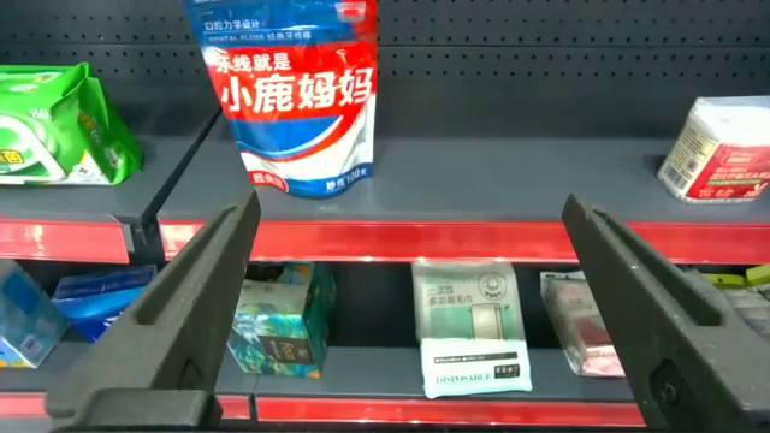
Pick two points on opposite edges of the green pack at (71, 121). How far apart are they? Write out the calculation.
Physical size ≈ 12.5 cm
Opposite edges: (71, 65), (71, 183)
Size in the image = 183 - 65 = 118 px
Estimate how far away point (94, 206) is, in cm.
41.4
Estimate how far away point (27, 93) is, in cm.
36.6
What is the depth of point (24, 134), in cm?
38.0
